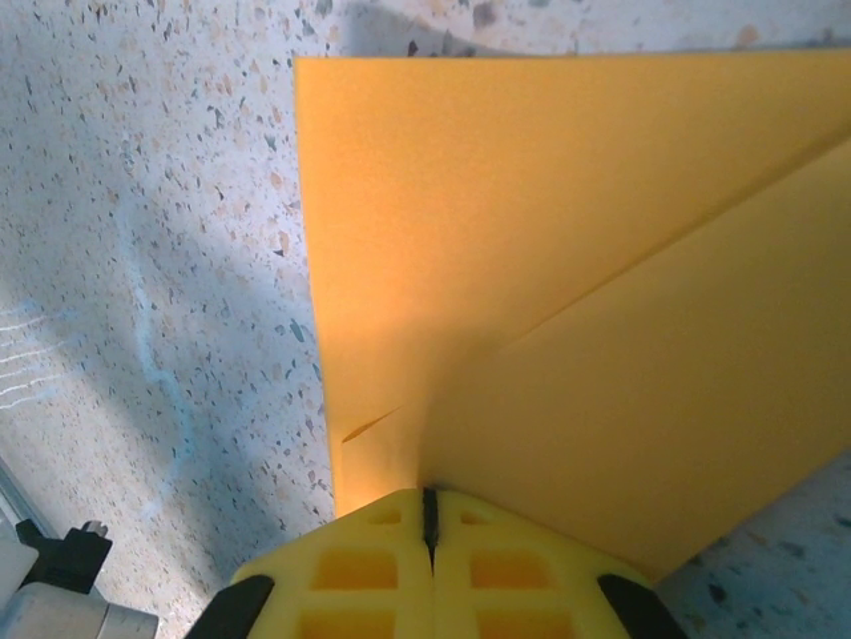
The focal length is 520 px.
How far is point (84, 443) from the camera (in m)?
0.25
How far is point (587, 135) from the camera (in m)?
0.06
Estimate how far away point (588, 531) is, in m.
0.07
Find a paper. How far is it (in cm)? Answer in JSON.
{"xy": [488, 199], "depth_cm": 6.7}
